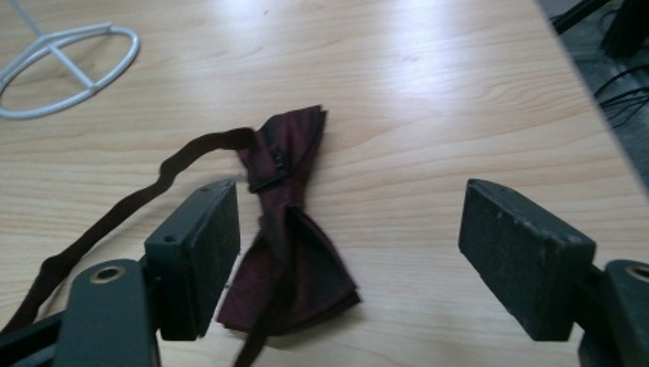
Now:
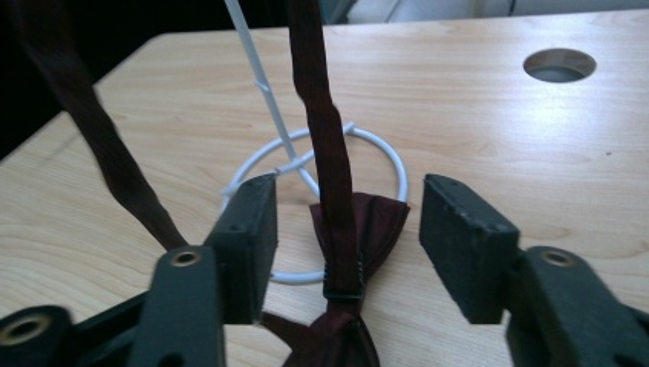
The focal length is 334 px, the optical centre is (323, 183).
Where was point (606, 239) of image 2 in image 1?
[243, 50]
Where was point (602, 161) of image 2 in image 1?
[260, 16]
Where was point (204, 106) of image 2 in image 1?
out of view
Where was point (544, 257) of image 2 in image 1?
on the gripper
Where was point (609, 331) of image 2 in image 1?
on the gripper
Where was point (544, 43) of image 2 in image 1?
out of view
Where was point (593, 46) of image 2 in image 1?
out of view
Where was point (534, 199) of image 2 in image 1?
[214, 41]
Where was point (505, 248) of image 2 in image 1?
on the gripper
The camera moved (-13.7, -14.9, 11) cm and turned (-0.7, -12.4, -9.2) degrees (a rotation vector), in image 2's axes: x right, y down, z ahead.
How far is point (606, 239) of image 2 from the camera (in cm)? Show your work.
Same point in image 1: (243, 50)
Lens distortion: small
Without the rotation = (243, 50) rotated by (0.7, 12.4, 9.2) degrees = (338, 43)
Shift in x = 338 − 606 = -268 px
Pixels from centre = 338 − 323 = 15 px
Depth = (focal length × move right − pixels from centre × move ahead) / shift = (334 × (-13.7) − 15 × 11) / (-268) = (-4575.8 − 165) / (-268) = -4740.8 / (-268) = 17.7 cm
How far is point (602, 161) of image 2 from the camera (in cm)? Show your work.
Same point in image 1: (260, 16)
Lens distortion: small
Without the rotation = (260, 16) rotated by (0.7, 12.4, 9.2) degrees = (360, 10)
Shift in x = 360 − 602 = -242 px
Pixels from centre = 360 − 323 = 37 px
Depth = (focal length × move right − pixels from centre × move ahead) / shift = (334 × (-13.7) − 37 × 11) / (-242) = (-4575.8 − 407) / (-242) = -4982.8 / (-242) = 20.6 cm
